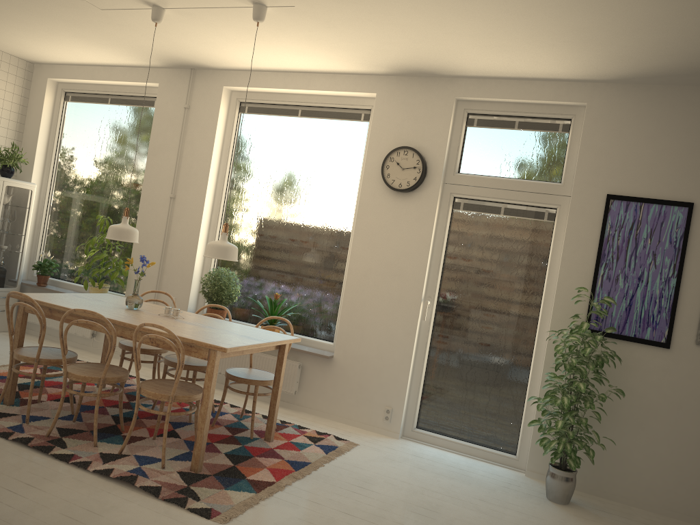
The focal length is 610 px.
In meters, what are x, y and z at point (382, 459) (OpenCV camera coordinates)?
(0.23, 1.42, 4.28)

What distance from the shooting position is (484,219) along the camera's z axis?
476 cm

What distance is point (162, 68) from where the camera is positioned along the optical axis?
5.97 metres

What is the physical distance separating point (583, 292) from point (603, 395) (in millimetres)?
777

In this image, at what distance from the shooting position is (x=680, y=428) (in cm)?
405

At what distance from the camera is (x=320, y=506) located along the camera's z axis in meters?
3.32

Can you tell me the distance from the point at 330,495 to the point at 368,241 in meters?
2.16

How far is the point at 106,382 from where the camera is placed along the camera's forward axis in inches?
144

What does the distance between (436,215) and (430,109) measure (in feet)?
2.81

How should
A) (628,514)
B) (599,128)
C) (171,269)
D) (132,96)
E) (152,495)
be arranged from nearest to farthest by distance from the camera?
1. (152,495)
2. (628,514)
3. (599,128)
4. (171,269)
5. (132,96)

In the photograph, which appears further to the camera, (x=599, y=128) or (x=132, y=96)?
(x=132, y=96)

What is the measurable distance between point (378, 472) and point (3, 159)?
16.3 ft

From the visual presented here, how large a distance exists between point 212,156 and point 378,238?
73.2 inches

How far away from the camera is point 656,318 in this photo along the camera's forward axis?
413 centimetres

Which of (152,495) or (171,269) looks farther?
(171,269)

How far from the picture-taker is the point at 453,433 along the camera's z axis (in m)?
4.76

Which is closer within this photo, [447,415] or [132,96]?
[447,415]

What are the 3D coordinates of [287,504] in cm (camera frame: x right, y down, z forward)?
(-34, 133, 328)

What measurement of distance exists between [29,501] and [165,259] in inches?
126

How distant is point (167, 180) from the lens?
5870 millimetres

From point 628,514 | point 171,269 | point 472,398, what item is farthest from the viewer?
point 171,269

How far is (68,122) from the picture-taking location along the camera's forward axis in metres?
6.68

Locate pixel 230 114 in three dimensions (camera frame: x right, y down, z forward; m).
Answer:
(-1.15, -1.37, 5.80)
